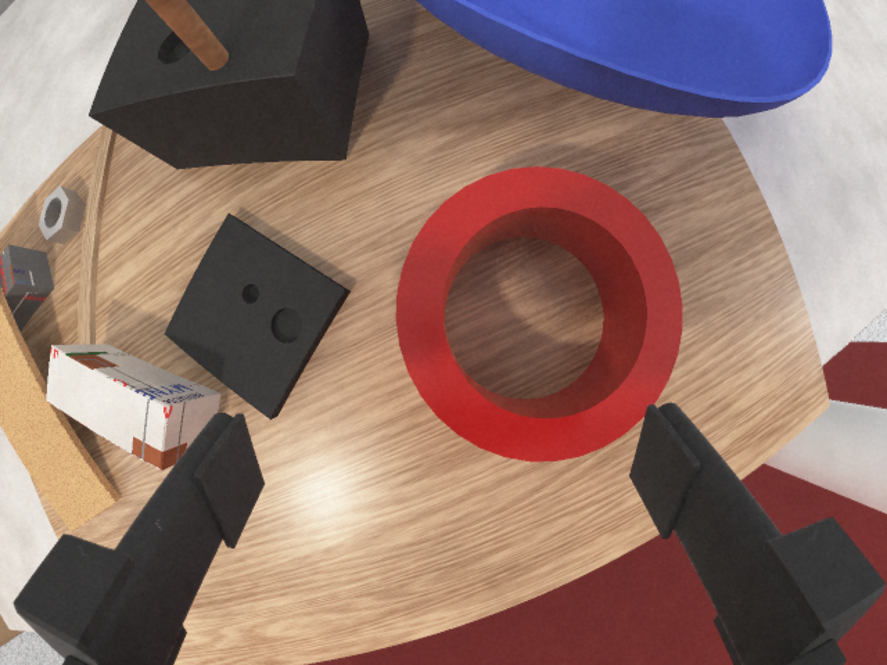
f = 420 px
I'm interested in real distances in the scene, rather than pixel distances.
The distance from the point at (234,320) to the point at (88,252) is 5 inches.
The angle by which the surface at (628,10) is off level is 0°.
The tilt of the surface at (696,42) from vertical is 65°.
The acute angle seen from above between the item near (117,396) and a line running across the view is 15°.
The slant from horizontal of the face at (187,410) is 90°.
